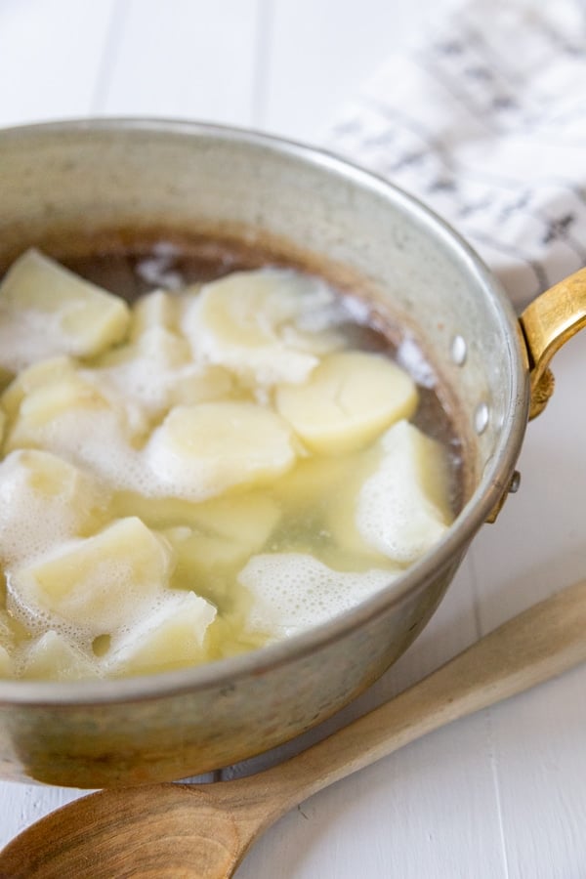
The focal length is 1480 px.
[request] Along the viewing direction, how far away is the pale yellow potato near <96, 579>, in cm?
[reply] 43.7 cm from the camera.
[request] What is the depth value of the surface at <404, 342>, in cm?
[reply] Close to 53.6 cm.
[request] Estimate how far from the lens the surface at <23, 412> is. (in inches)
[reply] Its depth is about 19.6 in.
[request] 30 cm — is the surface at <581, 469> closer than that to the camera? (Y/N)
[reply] N.
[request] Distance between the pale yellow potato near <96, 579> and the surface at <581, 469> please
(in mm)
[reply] Straight line: 182 mm.
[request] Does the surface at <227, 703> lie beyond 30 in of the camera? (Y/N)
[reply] N.
